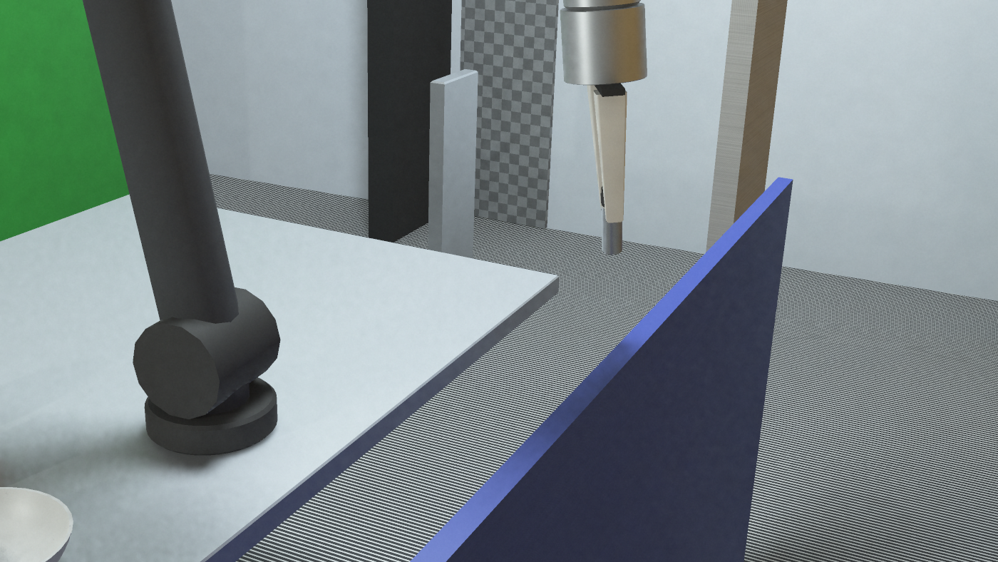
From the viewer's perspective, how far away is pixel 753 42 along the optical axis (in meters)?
1.746

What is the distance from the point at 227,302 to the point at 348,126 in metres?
3.220

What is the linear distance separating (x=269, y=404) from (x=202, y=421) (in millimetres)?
76

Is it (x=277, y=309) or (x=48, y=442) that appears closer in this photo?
(x=48, y=442)

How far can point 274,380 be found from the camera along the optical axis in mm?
1421

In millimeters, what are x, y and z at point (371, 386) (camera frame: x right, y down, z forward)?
(-151, 125, 1416)

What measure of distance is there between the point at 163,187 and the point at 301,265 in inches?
23.72

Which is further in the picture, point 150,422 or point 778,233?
point 778,233

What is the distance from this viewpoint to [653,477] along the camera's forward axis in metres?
1.198

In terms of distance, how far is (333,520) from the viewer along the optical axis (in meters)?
2.436

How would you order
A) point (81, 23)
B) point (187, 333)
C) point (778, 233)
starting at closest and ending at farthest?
point (187, 333), point (778, 233), point (81, 23)

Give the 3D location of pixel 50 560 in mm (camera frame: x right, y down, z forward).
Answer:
(-373, 233, 992)

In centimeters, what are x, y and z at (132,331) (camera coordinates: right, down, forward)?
(-47.3, 6.6, 153.8)

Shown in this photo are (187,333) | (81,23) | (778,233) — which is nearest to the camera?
(187,333)

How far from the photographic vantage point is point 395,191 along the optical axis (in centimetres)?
397.2

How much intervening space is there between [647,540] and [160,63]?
2.241ft

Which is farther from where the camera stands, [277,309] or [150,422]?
[277,309]

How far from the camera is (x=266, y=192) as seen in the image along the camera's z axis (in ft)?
14.799

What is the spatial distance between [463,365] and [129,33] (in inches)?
23.57

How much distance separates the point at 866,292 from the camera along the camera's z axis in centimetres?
375.1

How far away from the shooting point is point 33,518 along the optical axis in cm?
108.0

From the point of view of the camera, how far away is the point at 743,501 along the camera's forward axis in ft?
5.616

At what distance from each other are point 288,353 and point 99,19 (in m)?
0.504
